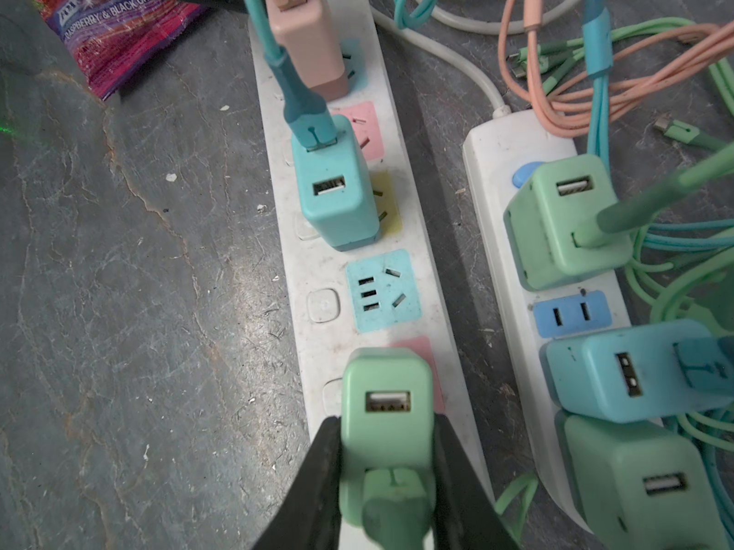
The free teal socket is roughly 33 mm across.
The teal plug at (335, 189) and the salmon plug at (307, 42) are 78 mm apart.
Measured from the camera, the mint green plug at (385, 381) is 85 mm away.
